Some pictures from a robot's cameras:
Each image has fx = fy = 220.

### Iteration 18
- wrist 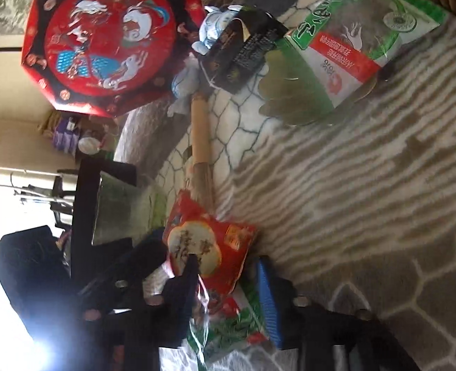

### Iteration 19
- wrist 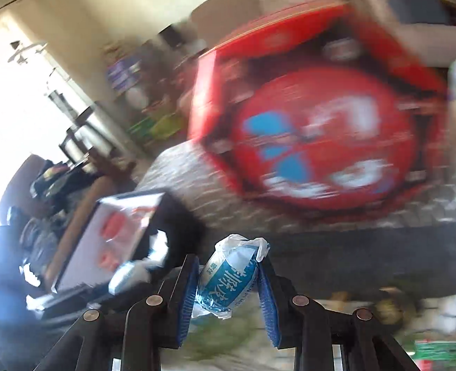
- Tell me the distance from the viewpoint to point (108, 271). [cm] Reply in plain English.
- I'd estimate 46.0 cm.
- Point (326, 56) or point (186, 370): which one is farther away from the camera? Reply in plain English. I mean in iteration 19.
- Point (186, 370), by depth.
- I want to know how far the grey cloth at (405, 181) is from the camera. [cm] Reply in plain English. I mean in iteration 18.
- About 6.4 cm from the camera.
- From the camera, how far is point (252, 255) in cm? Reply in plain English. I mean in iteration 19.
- 10.6 cm from the camera.
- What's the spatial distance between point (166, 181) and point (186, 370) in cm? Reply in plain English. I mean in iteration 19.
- That's roughly 50.0 cm.
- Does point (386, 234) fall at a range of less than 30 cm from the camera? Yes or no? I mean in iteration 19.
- Yes.
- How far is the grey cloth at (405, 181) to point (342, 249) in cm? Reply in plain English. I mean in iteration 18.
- approx 4.1 cm
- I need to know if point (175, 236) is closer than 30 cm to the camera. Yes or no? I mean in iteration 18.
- Yes.
